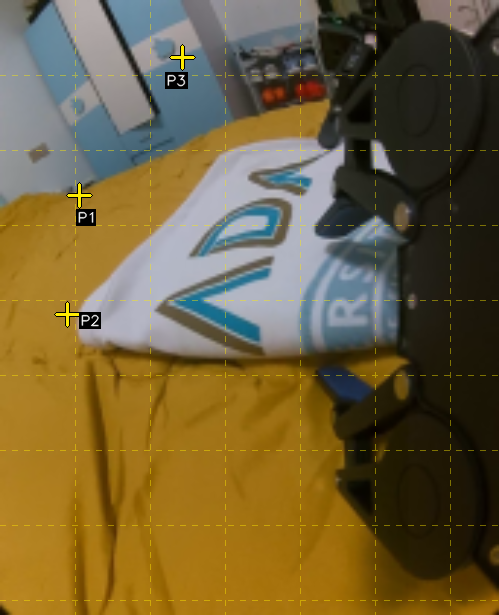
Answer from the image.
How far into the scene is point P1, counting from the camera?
32.6 inches.

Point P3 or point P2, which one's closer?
Point P2.

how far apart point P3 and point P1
42.0 inches.

